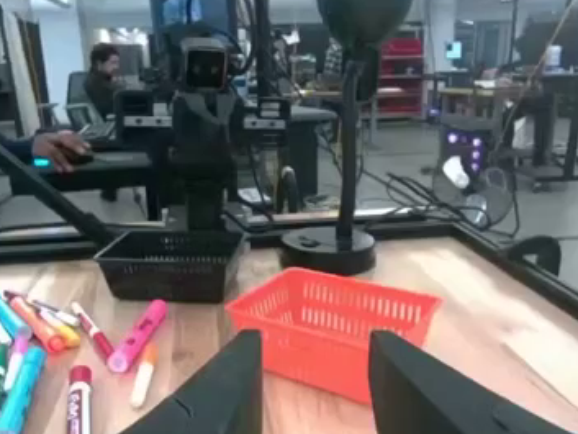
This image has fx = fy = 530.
Prompt: If the gripper swept sideways toward the pink marker at (123,357), which of its sides, right or left, would the gripper reach last, as seen from the camera?
Response: Left.

Prompt: If the pink marker at (123,357) were pushed farther away from the gripper in the camera view, which side of the gripper would it end up on, right or left?
Response: Left.

